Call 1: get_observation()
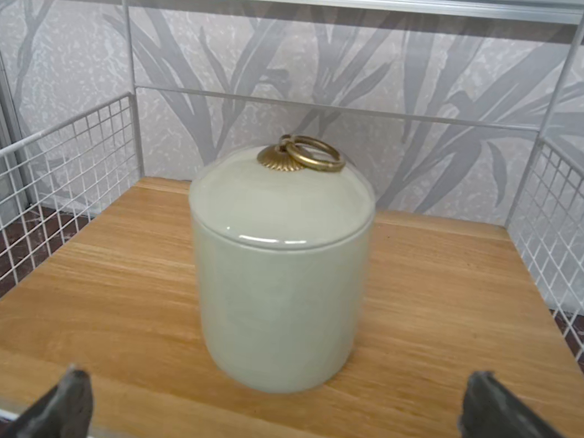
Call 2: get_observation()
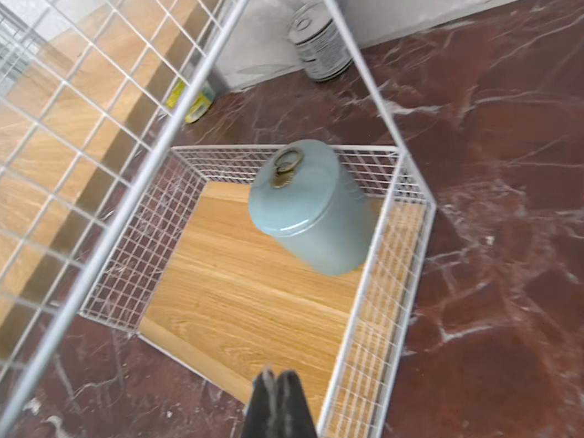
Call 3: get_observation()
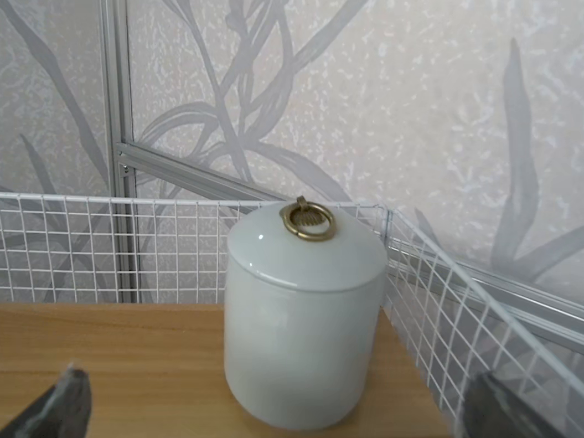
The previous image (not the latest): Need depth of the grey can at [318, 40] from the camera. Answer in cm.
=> It's 43.9 cm away.
